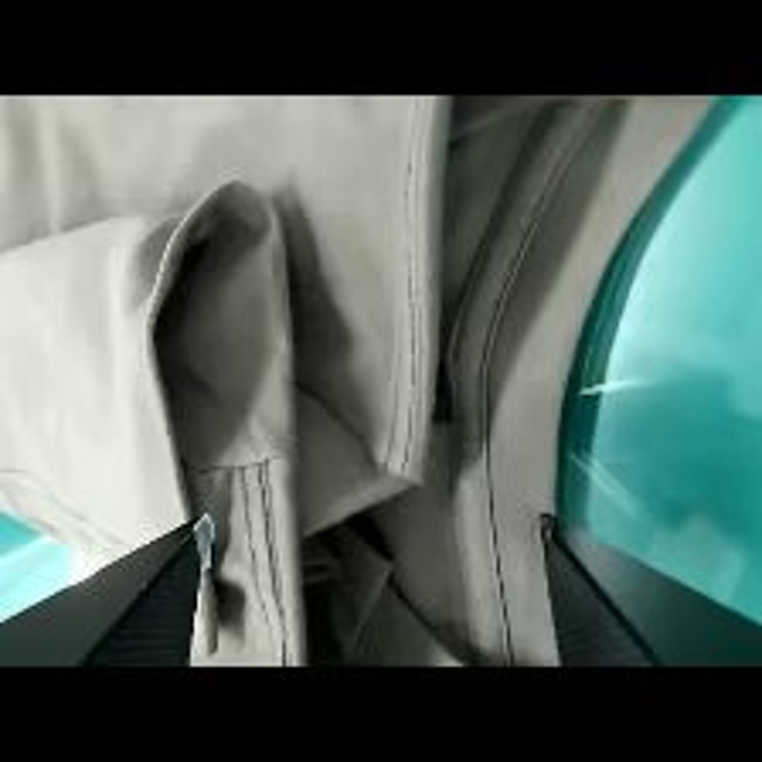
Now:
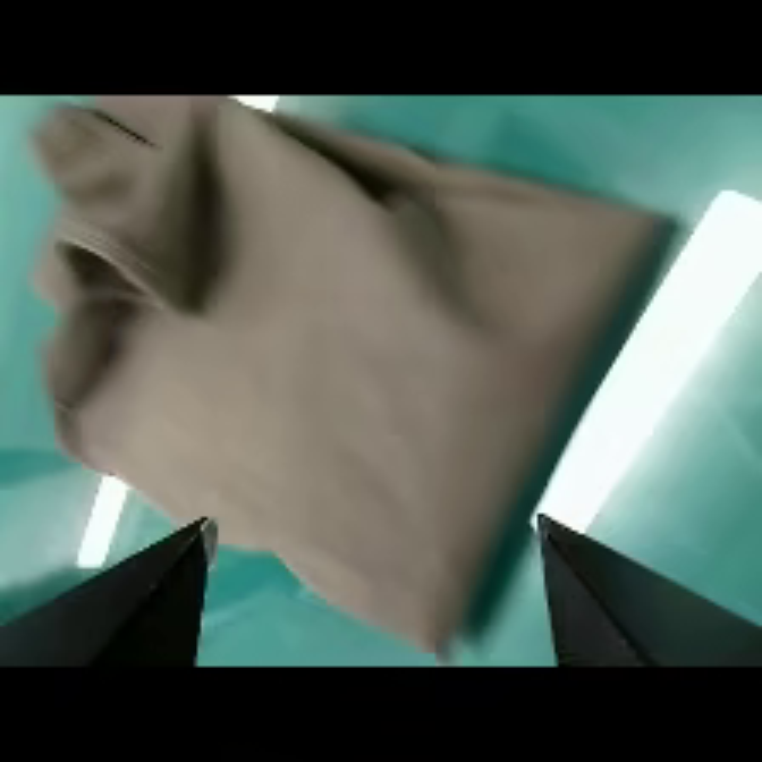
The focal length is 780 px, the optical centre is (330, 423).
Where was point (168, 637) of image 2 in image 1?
on the gripper
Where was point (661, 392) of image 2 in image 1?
out of view
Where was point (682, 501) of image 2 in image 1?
out of view
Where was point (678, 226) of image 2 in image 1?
out of view
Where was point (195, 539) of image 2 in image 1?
on the gripper
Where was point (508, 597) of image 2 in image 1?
out of view
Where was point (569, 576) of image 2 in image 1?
on the gripper
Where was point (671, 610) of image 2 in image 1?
on the gripper
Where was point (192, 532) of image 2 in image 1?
on the gripper
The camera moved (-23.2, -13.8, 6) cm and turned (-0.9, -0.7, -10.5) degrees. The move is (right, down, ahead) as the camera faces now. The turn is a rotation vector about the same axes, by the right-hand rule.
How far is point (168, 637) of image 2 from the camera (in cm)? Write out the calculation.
In image 1: it moves with the camera, so can't triangulate
Depth by eye ≈ 13.9 cm
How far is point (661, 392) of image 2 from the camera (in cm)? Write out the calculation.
In image 1: out of view, so can't triangulate
Depth by eye ≈ 24.7 cm
